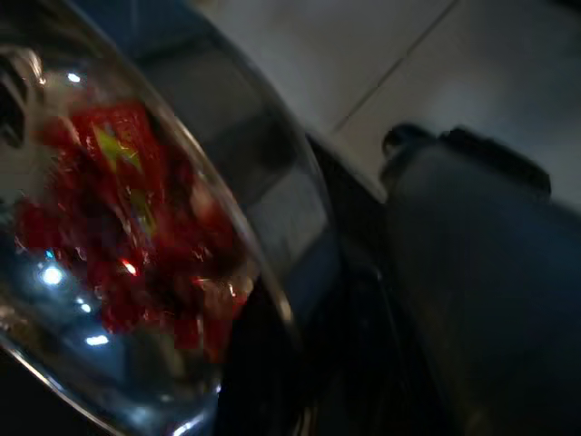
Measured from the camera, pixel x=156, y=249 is 0.154 m away.
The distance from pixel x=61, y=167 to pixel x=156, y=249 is 0.054 m.
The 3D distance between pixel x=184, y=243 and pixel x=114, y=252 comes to 0.038 m.
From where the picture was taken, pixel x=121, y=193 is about 0.147 m away.
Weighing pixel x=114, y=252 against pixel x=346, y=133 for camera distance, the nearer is pixel x=114, y=252.
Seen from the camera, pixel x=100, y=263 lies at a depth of 0.166 m.
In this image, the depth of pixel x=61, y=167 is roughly 0.153 m.
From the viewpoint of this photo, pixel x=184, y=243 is 0.149 m away.
